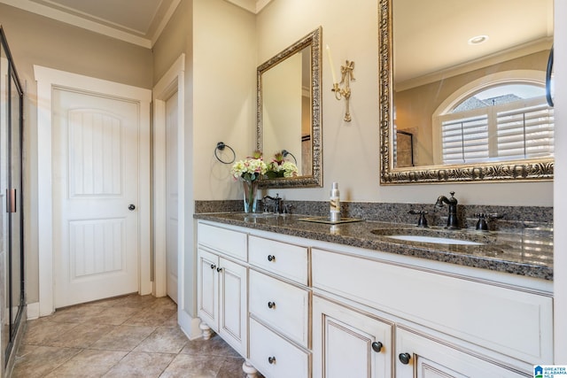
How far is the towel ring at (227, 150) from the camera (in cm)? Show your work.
Edges: (224, 142), (224, 164)
True size: about 16.9 cm
Apparent size = 164 - 142 = 22 px
Focal length: about 280 px
Distance = focal length * true size / apparent size = 280 * 16.9 / 22 = 215.1 cm
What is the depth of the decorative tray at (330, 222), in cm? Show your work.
Edges: (297, 219), (363, 221)
True size: about 35.5 cm
Apparent size = sqrt((363 - 297)^2 + (221 - 219)^2) = 66 px
Distance = focal length * true size / apparent size = 280 * 35.5 / 66 = 150.6 cm
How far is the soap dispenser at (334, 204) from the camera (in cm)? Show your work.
Edges: (334, 182), (335, 222)
True size: about 21.6 cm
Apparent size = sqrt((335 - 334)^2 + (222 - 182)^2) = 40 px
Distance = focal length * true size / apparent size = 280 * 21.6 / 40 = 151.2 cm
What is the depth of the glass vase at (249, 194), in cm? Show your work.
Edges: (249, 180), (252, 212)
True size: about 24.8 cm
Apparent size = sqrt((252 - 249)^2 + (212 - 180)^2) = 32 px
Distance = focal length * true size / apparent size = 280 * 24.8 / 32 = 217.0 cm
